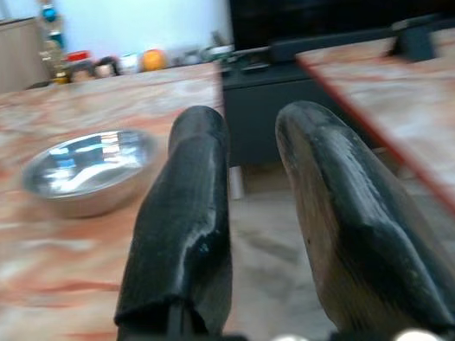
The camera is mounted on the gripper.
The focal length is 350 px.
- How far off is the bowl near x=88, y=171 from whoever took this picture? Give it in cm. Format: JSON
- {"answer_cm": 39.0}
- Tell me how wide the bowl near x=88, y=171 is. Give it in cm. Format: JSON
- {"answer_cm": 12.7}
